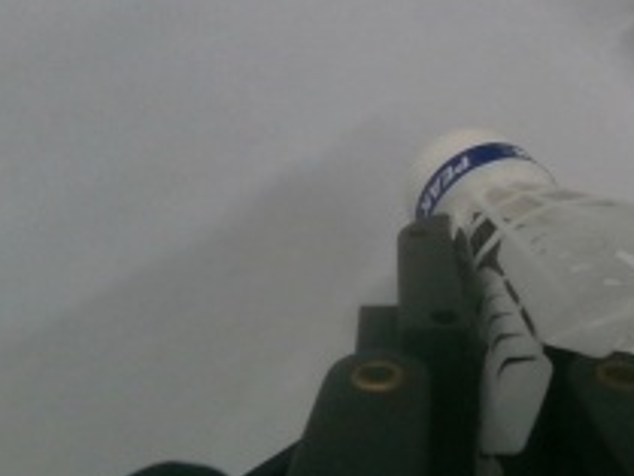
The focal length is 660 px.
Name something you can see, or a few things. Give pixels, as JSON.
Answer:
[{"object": "shuttlecock", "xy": [602, 268]}]

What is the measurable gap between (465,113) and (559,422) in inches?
4.85

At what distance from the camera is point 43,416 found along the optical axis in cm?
13.3

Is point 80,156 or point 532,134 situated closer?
point 80,156

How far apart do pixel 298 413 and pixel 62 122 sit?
87 mm

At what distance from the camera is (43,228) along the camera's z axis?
0.149 metres

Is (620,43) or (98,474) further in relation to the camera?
(620,43)

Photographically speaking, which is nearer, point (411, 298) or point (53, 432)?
point (411, 298)

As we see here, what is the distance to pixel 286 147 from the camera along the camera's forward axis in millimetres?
168

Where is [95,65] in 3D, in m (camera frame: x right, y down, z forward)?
(-0.054, -0.043, 0.169)

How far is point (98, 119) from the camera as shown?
163mm

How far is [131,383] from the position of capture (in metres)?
0.138

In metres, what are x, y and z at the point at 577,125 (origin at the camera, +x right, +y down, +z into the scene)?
(0.078, -0.033, 0.187)

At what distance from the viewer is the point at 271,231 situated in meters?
0.157

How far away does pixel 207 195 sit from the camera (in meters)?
0.159

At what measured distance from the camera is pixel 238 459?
13.5 cm

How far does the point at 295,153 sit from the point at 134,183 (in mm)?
39
